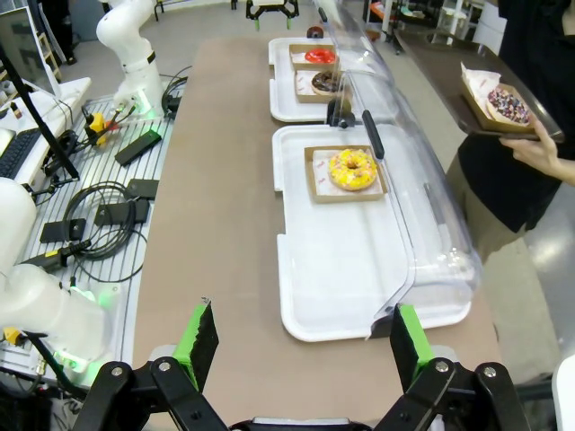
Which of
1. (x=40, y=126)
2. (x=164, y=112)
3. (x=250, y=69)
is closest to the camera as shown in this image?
(x=40, y=126)

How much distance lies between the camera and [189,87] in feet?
2.786

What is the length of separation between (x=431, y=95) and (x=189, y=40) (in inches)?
93.56

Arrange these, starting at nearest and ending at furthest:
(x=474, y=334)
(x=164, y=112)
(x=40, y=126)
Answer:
1. (x=474, y=334)
2. (x=40, y=126)
3. (x=164, y=112)

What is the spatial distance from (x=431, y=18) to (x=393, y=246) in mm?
3170

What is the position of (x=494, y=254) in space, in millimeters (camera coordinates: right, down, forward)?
(1148, 176, 1560)

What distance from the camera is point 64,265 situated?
0.653 meters

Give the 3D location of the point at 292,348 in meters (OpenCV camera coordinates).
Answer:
(0.006, 0.186, 0.457)

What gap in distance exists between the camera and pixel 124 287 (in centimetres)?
66.0

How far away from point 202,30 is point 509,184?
134.01 inches

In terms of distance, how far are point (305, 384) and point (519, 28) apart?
2.509 ft

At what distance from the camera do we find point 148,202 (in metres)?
0.781

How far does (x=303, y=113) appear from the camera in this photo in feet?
2.421

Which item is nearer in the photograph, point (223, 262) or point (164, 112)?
point (223, 262)

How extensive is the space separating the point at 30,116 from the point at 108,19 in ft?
2.097

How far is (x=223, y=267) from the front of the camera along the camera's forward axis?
53.4cm

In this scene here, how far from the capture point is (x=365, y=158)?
0.622 metres

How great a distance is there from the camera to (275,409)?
0.407 m

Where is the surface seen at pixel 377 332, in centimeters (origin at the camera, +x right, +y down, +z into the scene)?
(12.7, 15.6, 43.5)

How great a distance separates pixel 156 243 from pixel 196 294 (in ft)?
0.434

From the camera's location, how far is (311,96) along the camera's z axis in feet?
2.474

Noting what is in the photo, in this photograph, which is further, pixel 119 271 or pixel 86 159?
pixel 86 159
